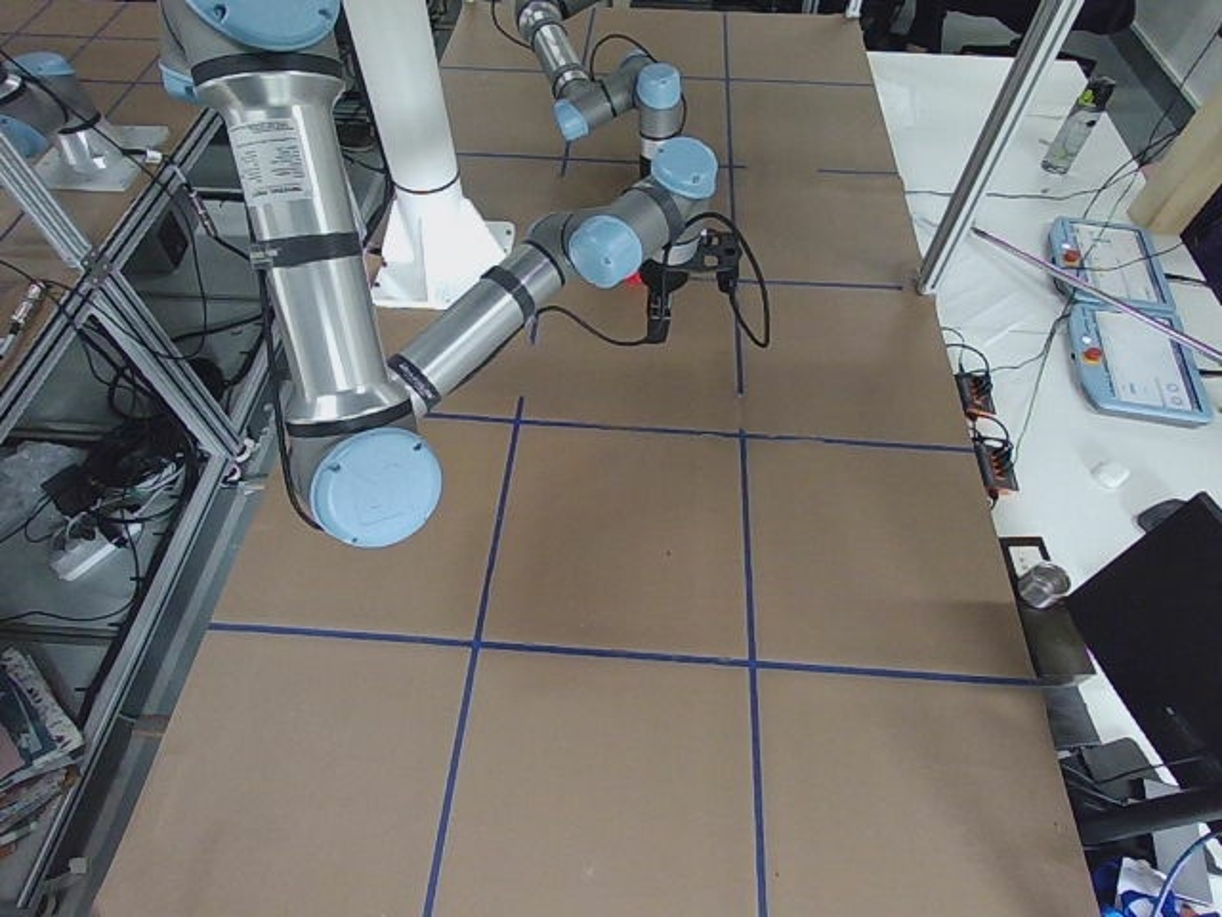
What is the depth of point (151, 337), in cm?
174.3
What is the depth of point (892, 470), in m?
1.20
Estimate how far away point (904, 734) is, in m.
0.95
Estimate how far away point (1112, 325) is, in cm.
151.0
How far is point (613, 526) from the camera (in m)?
1.14
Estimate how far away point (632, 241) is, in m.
0.78
